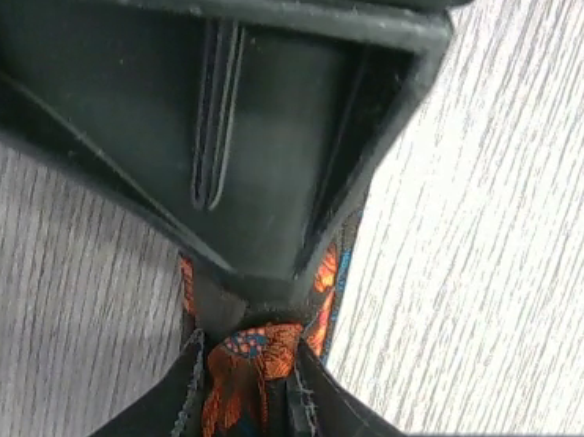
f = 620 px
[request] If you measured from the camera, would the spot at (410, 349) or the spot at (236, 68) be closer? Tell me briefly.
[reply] Looks like the spot at (236, 68).
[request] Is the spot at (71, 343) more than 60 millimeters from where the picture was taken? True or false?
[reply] True
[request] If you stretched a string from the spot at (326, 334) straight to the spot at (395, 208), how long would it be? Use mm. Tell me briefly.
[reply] Close to 35 millimeters.
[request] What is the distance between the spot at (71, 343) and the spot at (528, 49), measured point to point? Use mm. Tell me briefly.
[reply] They're about 129 millimeters apart.
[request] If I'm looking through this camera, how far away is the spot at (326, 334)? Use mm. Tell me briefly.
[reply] 151 millimeters or so.
